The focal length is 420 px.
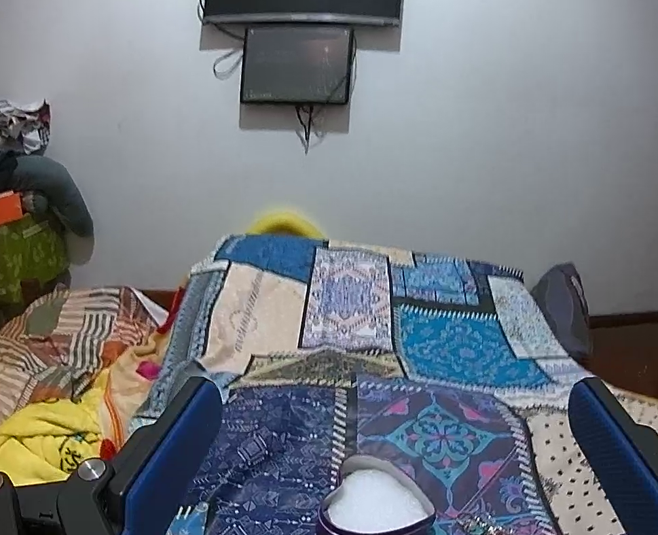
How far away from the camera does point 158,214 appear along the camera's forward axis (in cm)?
163.5

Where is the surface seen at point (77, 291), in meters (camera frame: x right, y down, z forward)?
(-0.761, 0.073, 1.084)

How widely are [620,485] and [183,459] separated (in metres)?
0.108

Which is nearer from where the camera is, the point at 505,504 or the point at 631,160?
the point at 505,504

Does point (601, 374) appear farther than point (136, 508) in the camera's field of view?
Yes

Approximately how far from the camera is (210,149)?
1.552 m

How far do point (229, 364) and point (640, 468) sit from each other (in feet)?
2.053

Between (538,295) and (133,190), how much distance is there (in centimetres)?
177.1

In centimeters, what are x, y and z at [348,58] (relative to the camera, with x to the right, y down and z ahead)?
(4.9, -74.7, 136.3)

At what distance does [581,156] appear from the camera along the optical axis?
1535 millimetres

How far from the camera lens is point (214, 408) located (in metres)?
0.115

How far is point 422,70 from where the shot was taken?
1.442 meters

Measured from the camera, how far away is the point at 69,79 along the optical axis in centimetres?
143.1

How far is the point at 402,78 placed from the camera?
1455 mm

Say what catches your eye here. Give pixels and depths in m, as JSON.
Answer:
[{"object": "bedspread", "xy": [442, 349], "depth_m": 0.740}]

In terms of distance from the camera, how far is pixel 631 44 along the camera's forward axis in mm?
1339

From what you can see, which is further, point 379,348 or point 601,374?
point 601,374

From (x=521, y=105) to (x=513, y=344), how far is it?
1.164m
